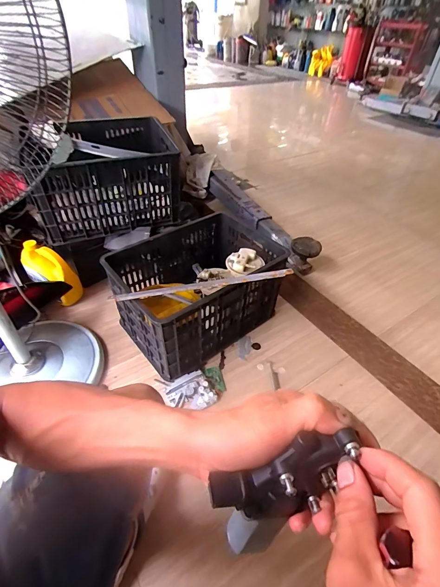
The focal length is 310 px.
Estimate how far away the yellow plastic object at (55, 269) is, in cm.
104.1
